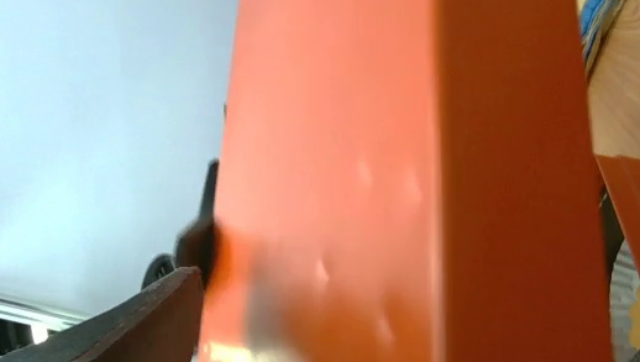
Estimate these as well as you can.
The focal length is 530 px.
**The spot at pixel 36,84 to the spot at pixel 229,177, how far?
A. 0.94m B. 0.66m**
B

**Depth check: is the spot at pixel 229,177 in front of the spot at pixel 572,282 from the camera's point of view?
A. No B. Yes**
A

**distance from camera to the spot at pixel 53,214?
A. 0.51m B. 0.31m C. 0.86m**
C

